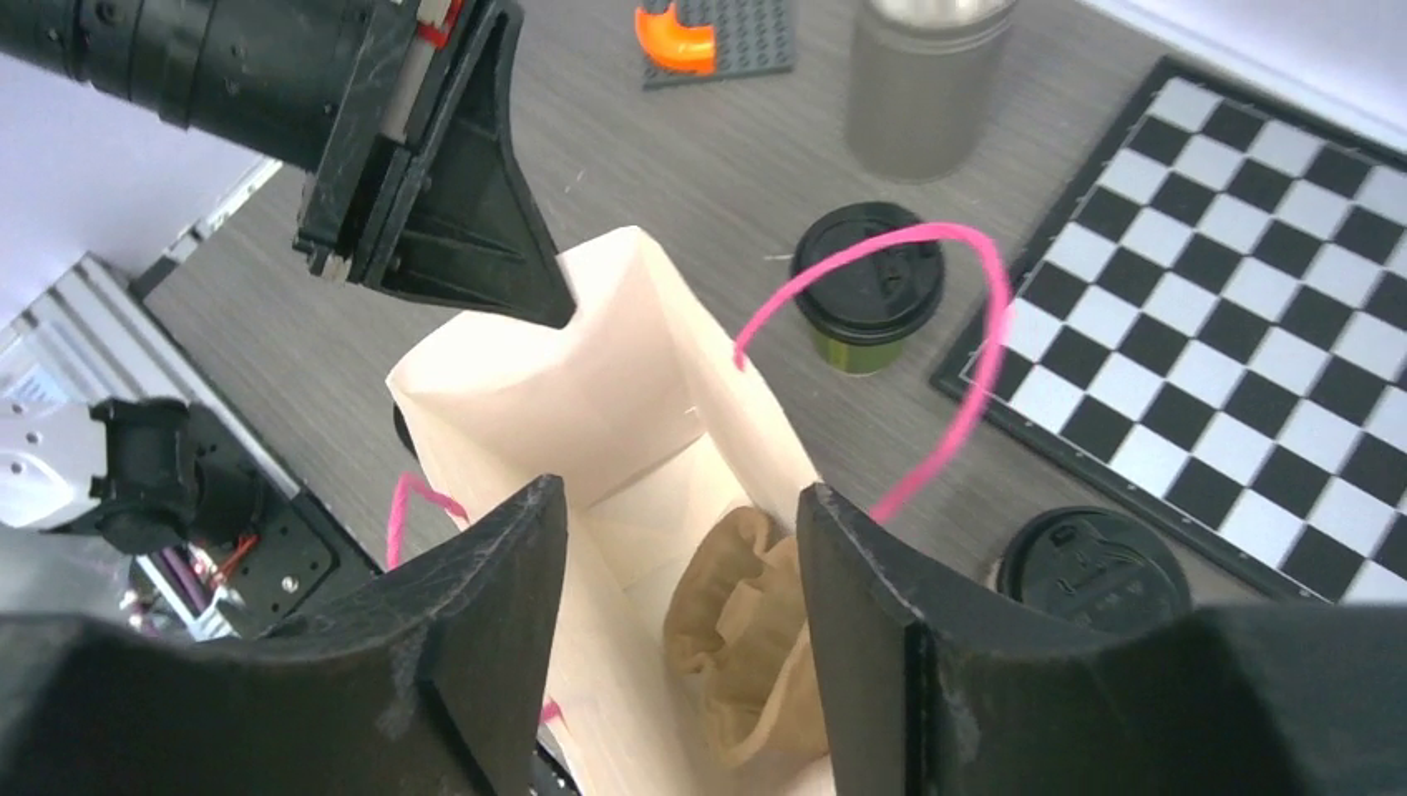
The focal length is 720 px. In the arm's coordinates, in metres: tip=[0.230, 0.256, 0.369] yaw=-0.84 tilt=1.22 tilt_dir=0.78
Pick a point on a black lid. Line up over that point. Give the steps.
Black lid: at (1092, 567)
Where the gripper would land: (765, 609)
Error right in the image ≈ 0.167 m
Error up in the image ≈ 0.011 m
Image right, in the arm's axes = (cos(yaw), sin(yaw)) = (cos(-0.84), sin(-0.84)) = (0.667, -0.745)
Image up, in the arm's axes = (-sin(yaw), cos(yaw)) = (0.745, 0.667)
Move = error right × image right + error up × image up = 0.167 × (0.667, -0.745) + 0.011 × (0.745, 0.667) = (0.120, -0.117) m
Goal = tip + move = (0.230, 0.256) + (0.120, -0.117) = (0.350, 0.139) m
Distance to move = √(0.120² + (-0.117)²) = 0.168 m
Lined up before the move (within 0.02 m)? 0.168 ≥ 0.02, so no
